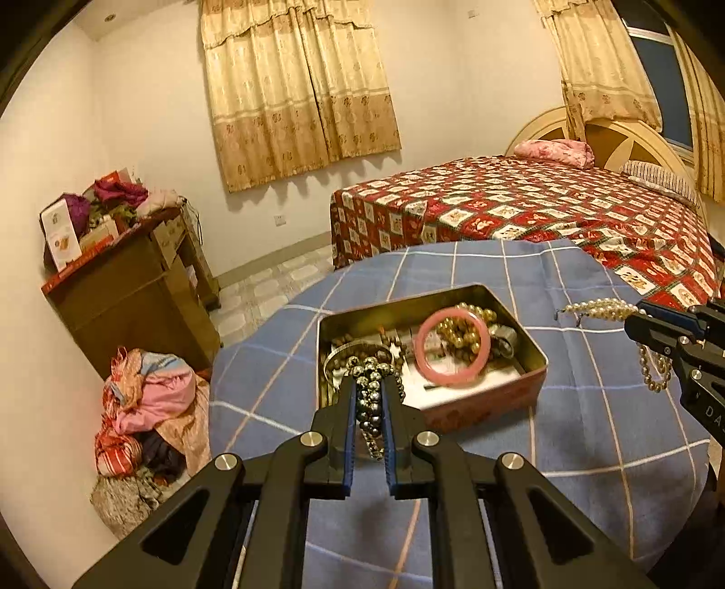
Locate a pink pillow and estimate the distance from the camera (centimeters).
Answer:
(555,151), 137.0 centimeters

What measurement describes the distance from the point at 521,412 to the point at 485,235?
47.4cm

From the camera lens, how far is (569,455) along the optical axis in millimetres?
164

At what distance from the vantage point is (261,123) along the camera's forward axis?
1.611 meters

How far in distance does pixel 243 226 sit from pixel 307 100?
3.710 feet

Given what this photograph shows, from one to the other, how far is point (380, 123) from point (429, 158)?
67.1cm

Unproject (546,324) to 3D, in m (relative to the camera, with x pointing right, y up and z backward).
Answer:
(0.225, -0.015, -0.296)

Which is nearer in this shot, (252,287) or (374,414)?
(374,414)

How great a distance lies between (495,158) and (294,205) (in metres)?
1.628

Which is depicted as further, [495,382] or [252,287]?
[252,287]

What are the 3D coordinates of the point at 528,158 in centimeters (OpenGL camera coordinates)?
(121.4, 114.7, -158.5)

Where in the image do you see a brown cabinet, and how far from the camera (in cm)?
[132,295], 79.8 cm

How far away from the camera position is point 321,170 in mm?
2065

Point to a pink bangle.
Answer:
[453, 346]

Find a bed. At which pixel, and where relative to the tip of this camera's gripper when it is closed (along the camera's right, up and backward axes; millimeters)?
(543, 212), offset (458, 291, -447)

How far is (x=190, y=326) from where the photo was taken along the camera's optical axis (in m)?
0.991

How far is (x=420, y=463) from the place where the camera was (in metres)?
0.069

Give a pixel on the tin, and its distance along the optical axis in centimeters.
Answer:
[520, 385], 19.6 centimeters

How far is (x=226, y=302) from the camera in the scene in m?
1.856

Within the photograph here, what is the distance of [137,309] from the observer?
0.831 metres

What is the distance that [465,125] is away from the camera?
93.73 inches

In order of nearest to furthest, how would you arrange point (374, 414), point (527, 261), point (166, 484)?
point (374, 414) → point (527, 261) → point (166, 484)
